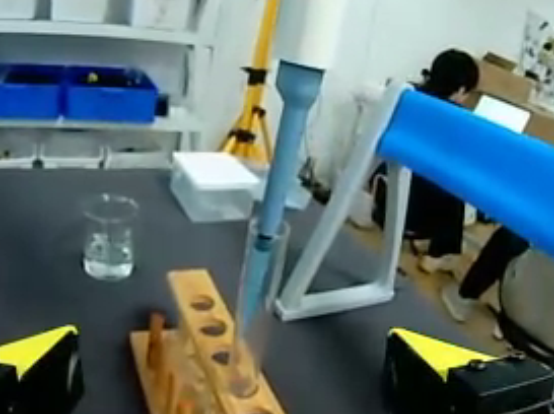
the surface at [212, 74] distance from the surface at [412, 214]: 1.1 m
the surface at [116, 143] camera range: 2.2 m
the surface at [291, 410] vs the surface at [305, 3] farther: The surface at [291, 410]
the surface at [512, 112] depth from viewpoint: 2.0 m
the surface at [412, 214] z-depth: 1.8 m
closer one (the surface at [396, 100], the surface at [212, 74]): The surface at [396, 100]
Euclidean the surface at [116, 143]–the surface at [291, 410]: 2.1 m
